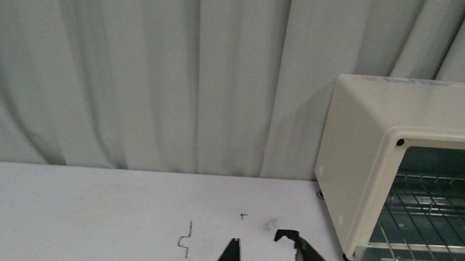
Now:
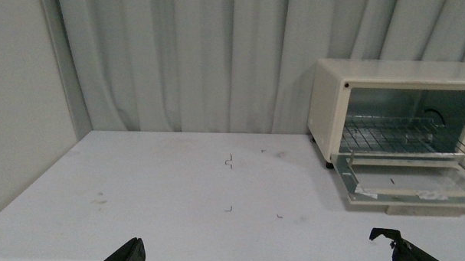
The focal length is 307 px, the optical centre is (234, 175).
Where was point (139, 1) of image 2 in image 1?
out of view
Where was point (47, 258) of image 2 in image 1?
out of view
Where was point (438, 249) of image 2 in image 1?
out of view
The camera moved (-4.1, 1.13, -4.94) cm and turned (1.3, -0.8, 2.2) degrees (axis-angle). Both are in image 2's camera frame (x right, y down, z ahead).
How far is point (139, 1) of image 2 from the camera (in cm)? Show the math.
In image 1: out of view, so can't triangulate
Estimated depth ≈ 65.7 cm
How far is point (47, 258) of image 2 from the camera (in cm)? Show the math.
In image 1: out of view, so can't triangulate
Estimated depth ≈ 44.5 cm
